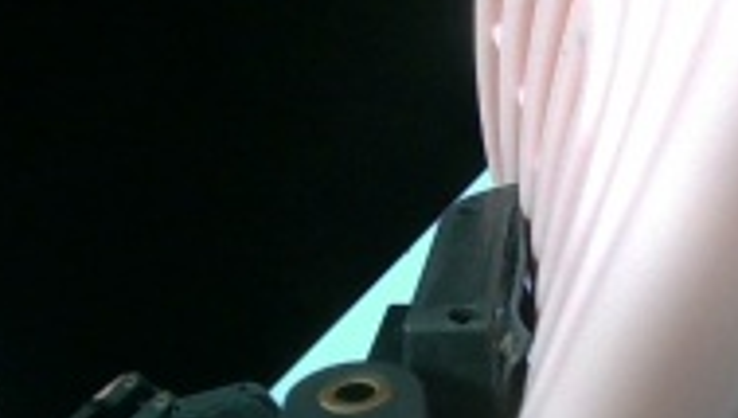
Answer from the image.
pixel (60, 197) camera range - 106cm
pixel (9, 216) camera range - 105cm
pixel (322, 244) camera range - 116cm
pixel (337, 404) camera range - 7cm
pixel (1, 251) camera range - 105cm
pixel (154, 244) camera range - 110cm
